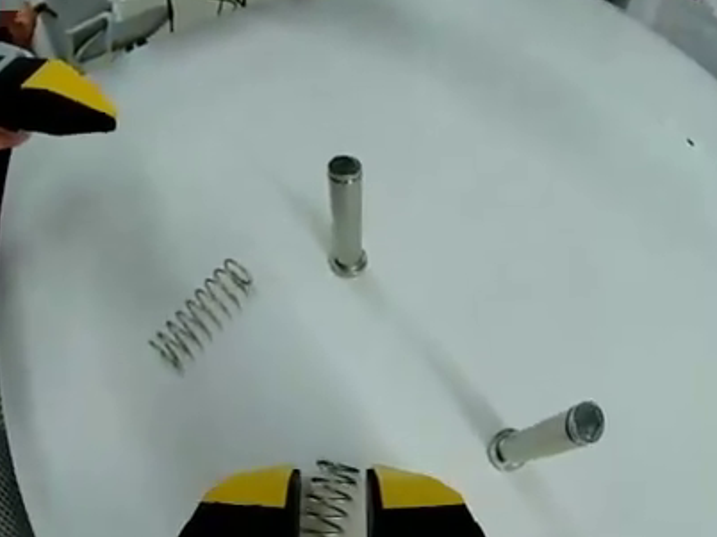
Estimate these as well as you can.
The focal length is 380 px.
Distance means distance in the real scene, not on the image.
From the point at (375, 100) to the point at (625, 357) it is 219 millimeters.
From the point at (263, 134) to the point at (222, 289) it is 115 millimeters.
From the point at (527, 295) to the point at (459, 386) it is 56 millimeters.
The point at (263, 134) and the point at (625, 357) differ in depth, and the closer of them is the point at (625, 357).
